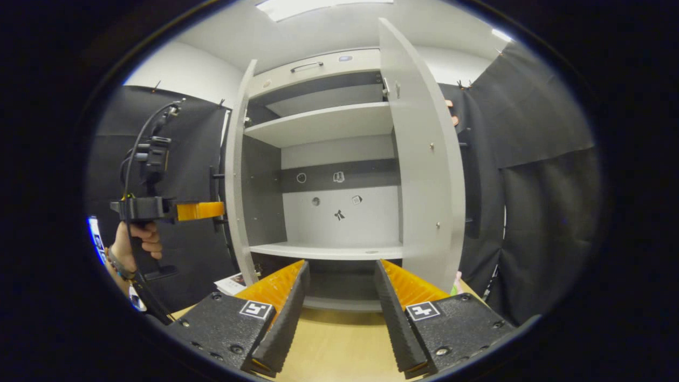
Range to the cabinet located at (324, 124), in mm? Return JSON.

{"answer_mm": 518}

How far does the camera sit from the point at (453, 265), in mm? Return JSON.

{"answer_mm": 125}

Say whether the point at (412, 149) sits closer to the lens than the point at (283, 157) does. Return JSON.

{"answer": true}

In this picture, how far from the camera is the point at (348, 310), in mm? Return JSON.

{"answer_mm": 392}

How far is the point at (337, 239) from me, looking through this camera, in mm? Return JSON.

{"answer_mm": 686}

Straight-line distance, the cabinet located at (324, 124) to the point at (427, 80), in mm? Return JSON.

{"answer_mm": 426}

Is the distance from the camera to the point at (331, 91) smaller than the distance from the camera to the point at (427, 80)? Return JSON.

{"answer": false}

